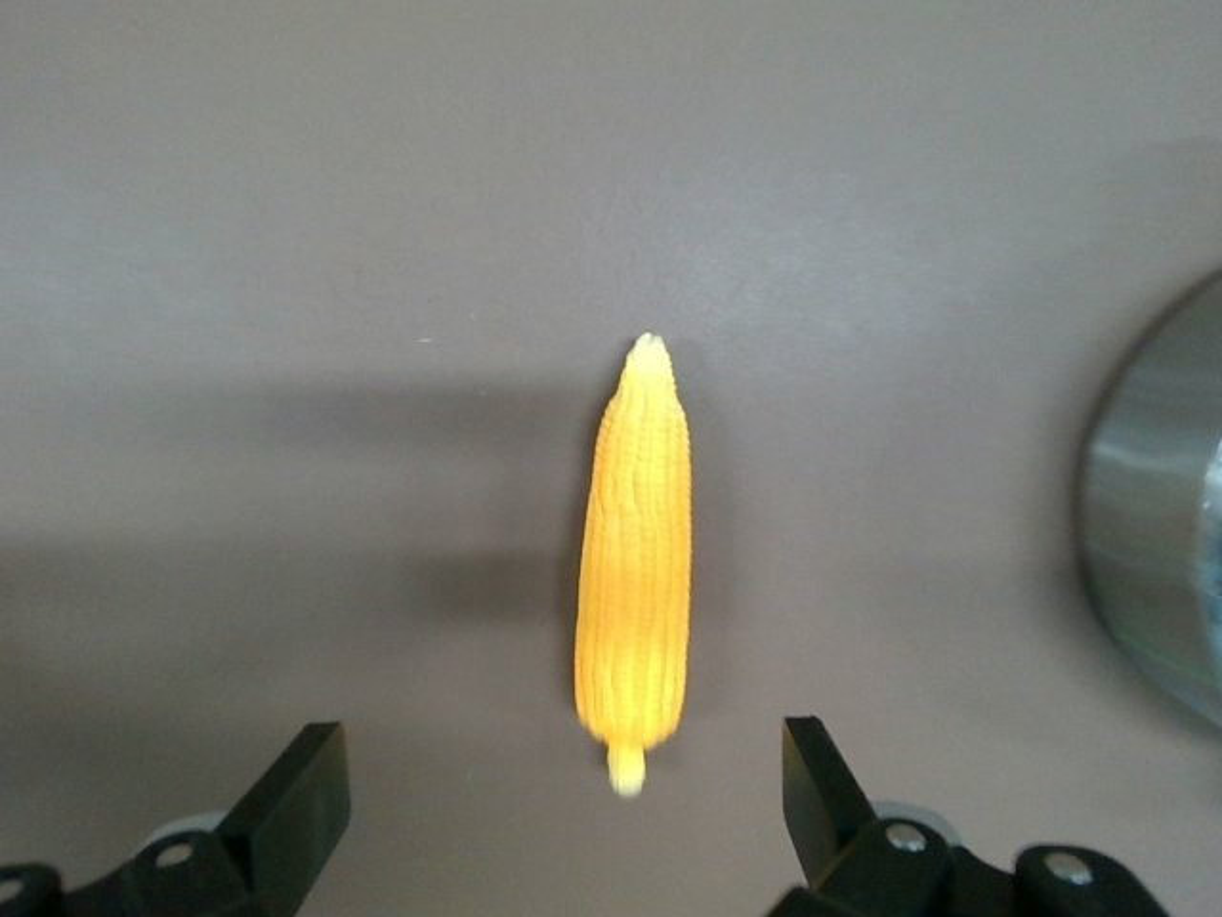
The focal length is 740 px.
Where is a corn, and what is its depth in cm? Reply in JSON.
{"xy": [634, 597], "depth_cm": 30.2}
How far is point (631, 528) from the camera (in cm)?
29.9
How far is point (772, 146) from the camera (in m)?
0.313
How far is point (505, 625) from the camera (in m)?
0.352
